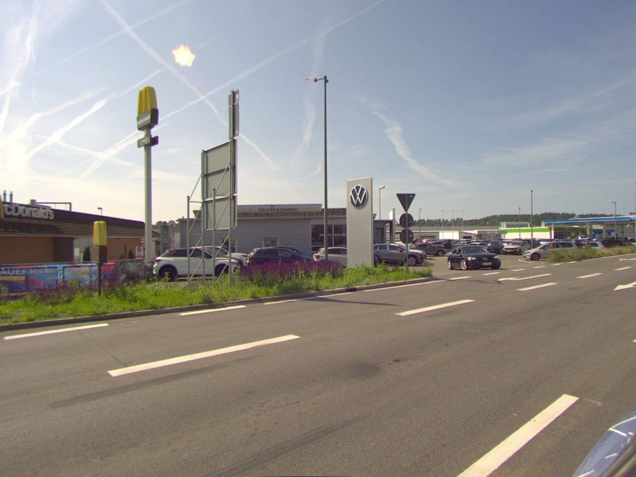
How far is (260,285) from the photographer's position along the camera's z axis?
36.9 feet

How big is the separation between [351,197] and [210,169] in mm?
6624

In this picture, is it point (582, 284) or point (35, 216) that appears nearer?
point (582, 284)

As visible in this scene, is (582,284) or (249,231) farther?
(249,231)

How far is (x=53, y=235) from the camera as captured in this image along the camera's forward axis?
23.1m

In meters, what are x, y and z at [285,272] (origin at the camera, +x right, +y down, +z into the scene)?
(-1.07, 1.04, 12.79)

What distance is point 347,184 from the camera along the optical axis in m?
17.0

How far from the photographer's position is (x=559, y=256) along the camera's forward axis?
90.1 ft

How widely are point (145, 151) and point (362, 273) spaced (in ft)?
80.3

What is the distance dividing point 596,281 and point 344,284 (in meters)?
9.34

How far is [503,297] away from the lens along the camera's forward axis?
33.9 feet

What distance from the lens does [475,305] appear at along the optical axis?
9.03 m

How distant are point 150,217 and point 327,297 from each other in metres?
25.0

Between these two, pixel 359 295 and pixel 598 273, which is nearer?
pixel 359 295

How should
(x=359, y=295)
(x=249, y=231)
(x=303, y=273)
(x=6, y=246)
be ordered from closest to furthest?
1. (x=359, y=295)
2. (x=303, y=273)
3. (x=6, y=246)
4. (x=249, y=231)

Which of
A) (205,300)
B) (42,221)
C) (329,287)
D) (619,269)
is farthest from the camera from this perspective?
(42,221)

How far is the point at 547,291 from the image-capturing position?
11380mm

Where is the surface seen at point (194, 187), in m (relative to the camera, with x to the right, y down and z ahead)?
(-3.84, -1.53, 12.11)

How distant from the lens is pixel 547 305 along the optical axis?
354 inches

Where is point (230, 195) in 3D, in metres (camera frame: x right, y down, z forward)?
(-2.48, -1.17, 11.08)

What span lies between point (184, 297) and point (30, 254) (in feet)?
69.0

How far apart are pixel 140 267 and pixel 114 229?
60.5ft

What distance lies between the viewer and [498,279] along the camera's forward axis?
15.0 m
